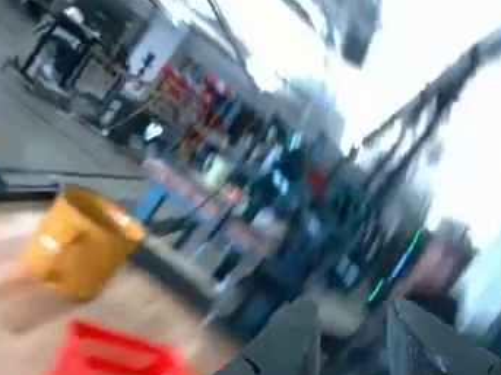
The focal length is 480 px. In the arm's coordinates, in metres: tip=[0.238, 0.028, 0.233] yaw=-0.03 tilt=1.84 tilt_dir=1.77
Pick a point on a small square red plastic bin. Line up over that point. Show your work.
Small square red plastic bin: at (119, 374)
Going straight down, the gripper lands: below the picture
Offset right in the picture ≈ -0.084 m
Offset up in the picture ≈ 0.323 m
Picture right, in the arm's axes = (cos(yaw), sin(yaw)) = (cos(-0.03), sin(-0.03)) = (1.000, -0.030)
Picture up, in the arm's axes = (-sin(yaw), cos(yaw)) = (0.030, 1.000)
Move = offset right × picture right + offset up × picture up = -0.084 × (1.000, -0.030) + 0.323 × (0.030, 1.000) = (-0.074, 0.326) m
Target = tip + move = (0.238, 0.028) + (-0.074, 0.326) = (0.164, 0.354) m
Length of the move = √((-0.074)² + 0.326²) = 0.334 m
Lined up already (within 0.02 m)? 0.334 ≥ 0.02, so no
